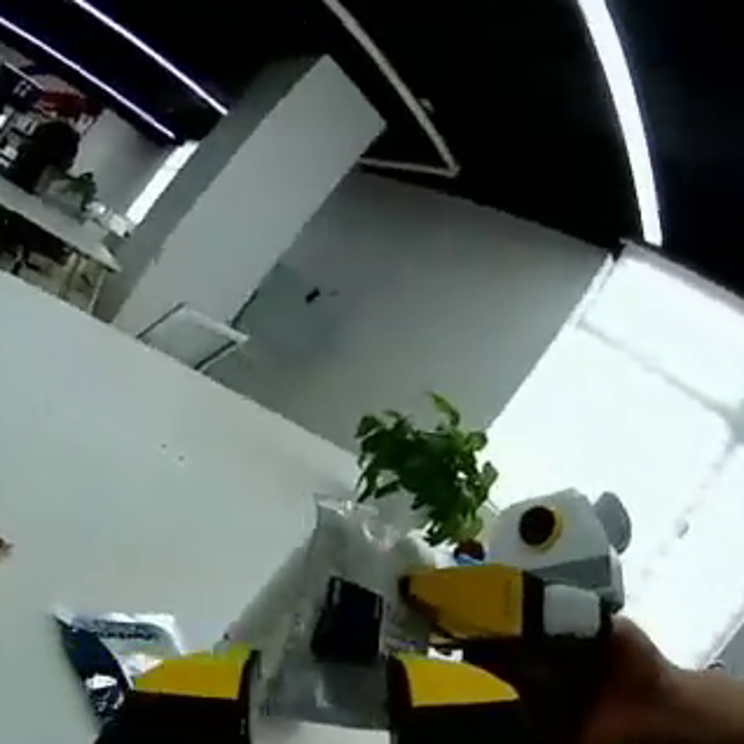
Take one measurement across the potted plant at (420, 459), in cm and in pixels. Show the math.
Actual span ≈ 35.9 cm
Edges: (360, 421), (484, 500)
Span in pixels = √((484 − 360)² + (500 − 421)²) = 147 px
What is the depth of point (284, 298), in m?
3.846
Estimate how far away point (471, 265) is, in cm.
304.7
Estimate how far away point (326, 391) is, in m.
3.342
